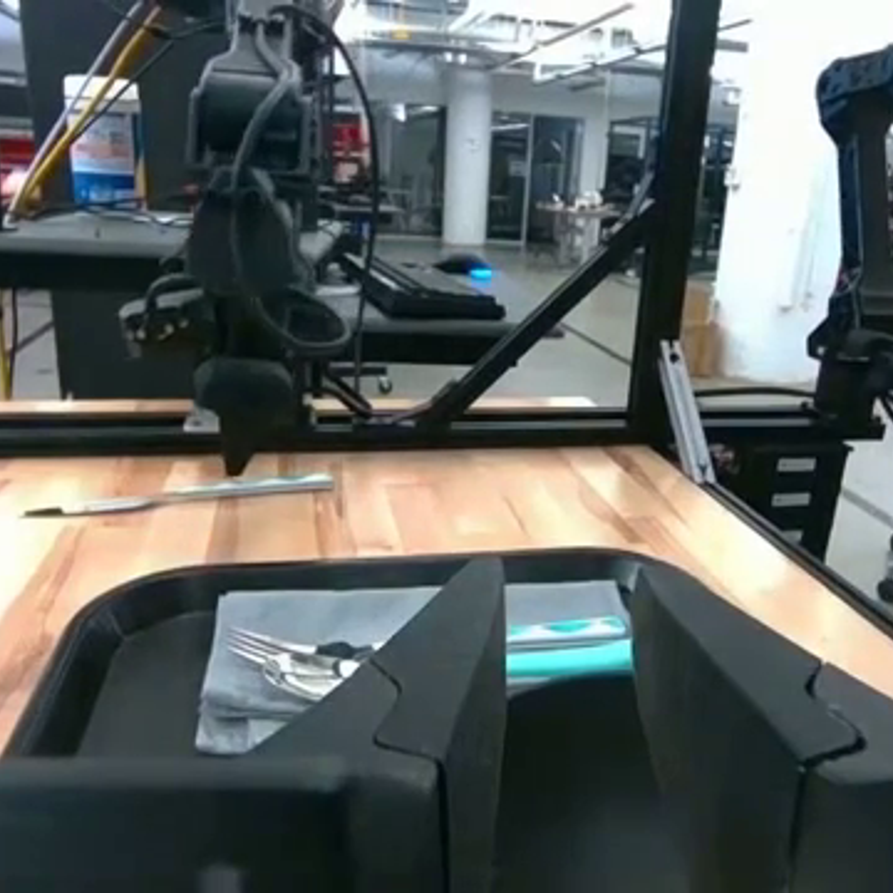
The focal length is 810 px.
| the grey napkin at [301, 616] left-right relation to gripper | left |
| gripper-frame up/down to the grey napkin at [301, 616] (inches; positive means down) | 7.0 |
